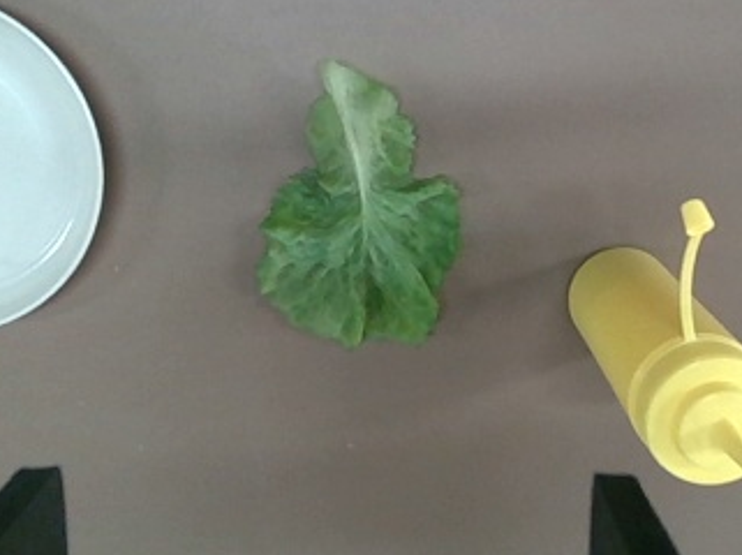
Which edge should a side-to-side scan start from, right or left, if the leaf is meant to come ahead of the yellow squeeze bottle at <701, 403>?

left

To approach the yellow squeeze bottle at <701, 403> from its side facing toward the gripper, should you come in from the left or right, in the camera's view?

left

